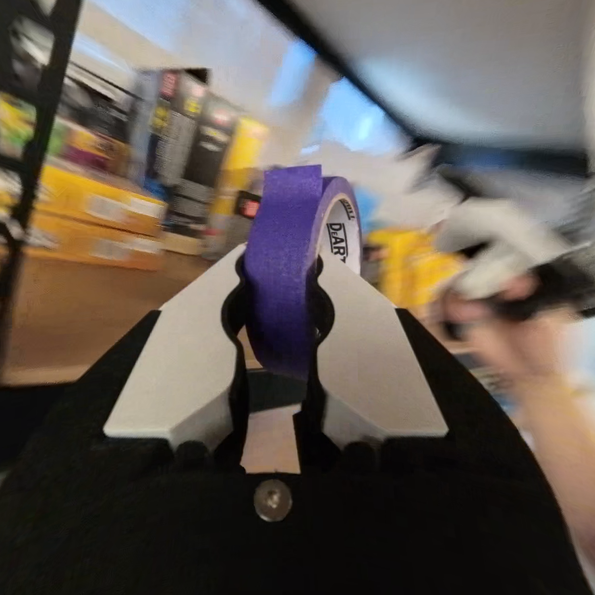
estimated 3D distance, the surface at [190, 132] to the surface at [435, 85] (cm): 77.4
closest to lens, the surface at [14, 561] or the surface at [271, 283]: surface at [14, 561]
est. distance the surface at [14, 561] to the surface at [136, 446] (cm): 2.0
